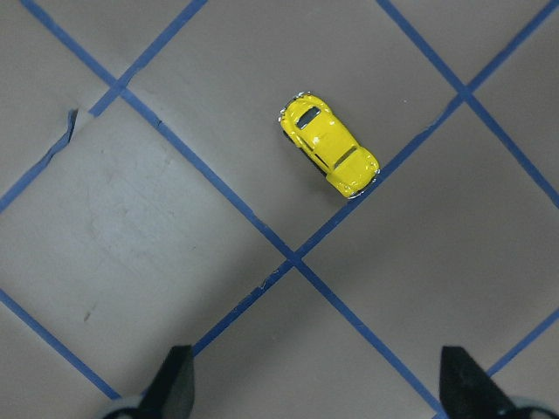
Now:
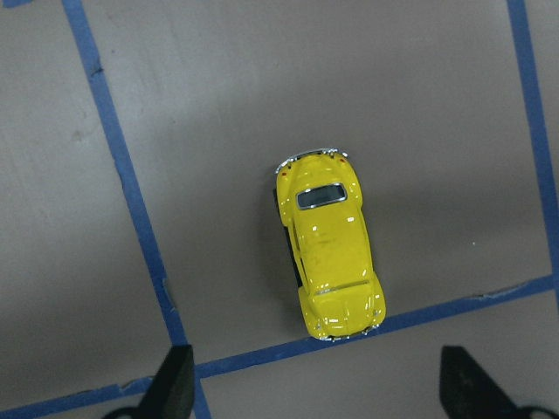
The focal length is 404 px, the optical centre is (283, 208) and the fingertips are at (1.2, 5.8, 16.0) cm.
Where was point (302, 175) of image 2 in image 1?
[292, 114]
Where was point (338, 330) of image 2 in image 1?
[359, 185]
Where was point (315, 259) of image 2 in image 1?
[322, 148]
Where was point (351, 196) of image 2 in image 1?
[323, 109]
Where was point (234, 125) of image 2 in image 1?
[243, 110]
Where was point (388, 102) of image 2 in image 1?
[315, 53]
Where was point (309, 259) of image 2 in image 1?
[319, 150]
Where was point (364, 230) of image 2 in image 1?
[340, 123]
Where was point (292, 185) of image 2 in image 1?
[290, 122]
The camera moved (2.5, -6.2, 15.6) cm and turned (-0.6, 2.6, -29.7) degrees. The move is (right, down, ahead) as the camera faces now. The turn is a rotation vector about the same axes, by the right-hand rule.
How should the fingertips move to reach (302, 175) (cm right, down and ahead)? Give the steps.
Match in image 1: (292, 114)
Lens distortion: small
With the camera's turn undone = (292, 114) rotated by (0.6, -2.6, 29.7) degrees = (321, 122)
Parallax in y = 122 - 175 = -53 px
Pixels from centre = 122 - 208 = -86 px
Depth = (focal length * move down - pixels from centre * move ahead) / parallax = (404 * (-6.2) - (-86) * 15.6) / (-53) = (-2504.8 - (-1341.6)) / (-53) = -1163.2 / (-53) = 21.9 cm
Right of the camera = (x - centre x) * depth / focal length = (302 - 283) * 21.9 / 404 = 1.0 cm
Down from the camera = (y - centre y) * depth / focal length = (175 - 208) * 21.9 / 404 = -1.8 cm
Offset = (right, down, depth) - fingertips = (1.0, -1.8, 21.9) - (1.2, 5.8, 16.0) = (-0.2, -7.6, 5.9) cm
Between the fingers? no
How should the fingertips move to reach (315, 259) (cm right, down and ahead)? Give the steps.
Match in image 1: (322, 148)
Lens distortion: small
With the camera's turn undone = (322, 148) rotated by (0.6, -2.6, 29.7) degrees = (330, 167)
Parallax in y = 167 - 259 = -92 px
Pixels from centre = 167 - 208 = -41 px
Depth = (focal length * move down - pixels from centre * move ahead) / parallax = (404 * (-6.2) - (-41) * 15.6) / (-92) = (-2504.8 - (-639.6)) / (-92) = -1865.2 / (-92) = 20.3 cm
Right of the camera = (x - centre x) * depth / focal length = (315 - 283) * 20.3 / 404 = 1.6 cm
Down from the camera = (y - centre y) * depth / focal length = (259 - 208) * 20.3 / 404 = 2.6 cm
Offset = (right, down, depth) - fingertips = (1.6, 2.6, 20.3) - (1.2, 5.8, 16.0) = (0.4, -3.2, 4.3) cm
Between the fingers? no
